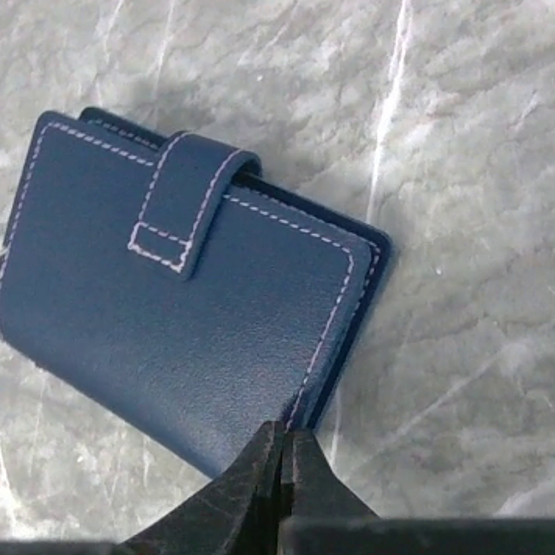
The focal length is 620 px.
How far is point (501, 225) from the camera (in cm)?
14.1
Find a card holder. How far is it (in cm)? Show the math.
Position in the image: (194, 295)
Endpoints: (98, 402), (249, 153)
Size in pixels = √((249 - 98)² + (402 - 153)²) = 291 px
True size ≈ 8.1 cm
Distance = focal length × true size / size in pixels = 620 × 8.1 / 291 = 17.3 cm
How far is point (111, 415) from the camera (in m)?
0.197
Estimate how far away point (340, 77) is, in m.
0.158
